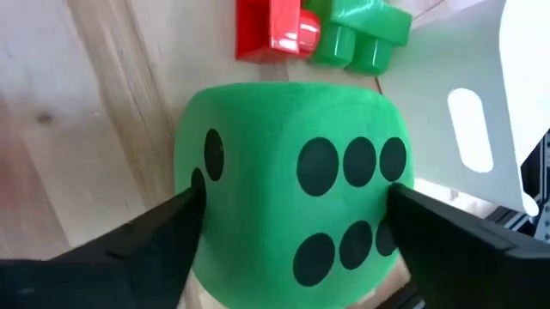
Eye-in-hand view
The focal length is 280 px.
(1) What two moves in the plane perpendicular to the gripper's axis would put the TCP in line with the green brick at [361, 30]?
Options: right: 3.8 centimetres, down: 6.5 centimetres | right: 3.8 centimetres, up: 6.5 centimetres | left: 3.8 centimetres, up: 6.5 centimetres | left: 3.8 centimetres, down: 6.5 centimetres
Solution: right: 3.8 centimetres, up: 6.5 centimetres
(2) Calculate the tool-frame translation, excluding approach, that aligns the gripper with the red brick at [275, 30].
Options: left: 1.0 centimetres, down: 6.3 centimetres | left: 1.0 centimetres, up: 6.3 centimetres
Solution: left: 1.0 centimetres, up: 6.3 centimetres
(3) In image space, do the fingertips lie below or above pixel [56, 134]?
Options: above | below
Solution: below
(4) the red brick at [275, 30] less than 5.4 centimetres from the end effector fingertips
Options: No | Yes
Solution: No
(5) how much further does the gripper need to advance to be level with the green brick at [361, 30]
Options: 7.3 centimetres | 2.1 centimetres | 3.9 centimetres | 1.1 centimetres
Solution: 7.3 centimetres
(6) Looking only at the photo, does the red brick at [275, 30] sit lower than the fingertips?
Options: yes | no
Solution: no
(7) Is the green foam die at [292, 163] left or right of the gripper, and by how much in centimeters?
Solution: Left: 0.5 centimetres
